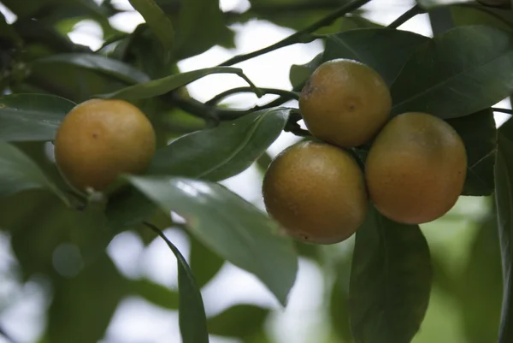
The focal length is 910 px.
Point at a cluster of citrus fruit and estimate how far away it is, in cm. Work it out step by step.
Position in the image: (389, 168)
Edges: (264, 177), (462, 143)
Apparent size = √((462 - 264)² + (177 - 143)²) = 201 px
Actual size ≈ 8.9 cm
Depth = focal length × actual size / apparent size = 910 × 8.9 / 201 = 40.3 cm
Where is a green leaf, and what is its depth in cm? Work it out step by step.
Position in the image: (228, 227)
Edges: (127, 176), (295, 275)
Apparent size = √((295 - 127)² + (275 - 176)²) = 195 px
Actual size ≈ 7.0 cm
Depth = focal length × actual size / apparent size = 910 × 7.0 / 195 = 32.7 cm
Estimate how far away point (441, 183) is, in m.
0.398
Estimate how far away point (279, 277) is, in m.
0.321
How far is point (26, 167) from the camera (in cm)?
36.1
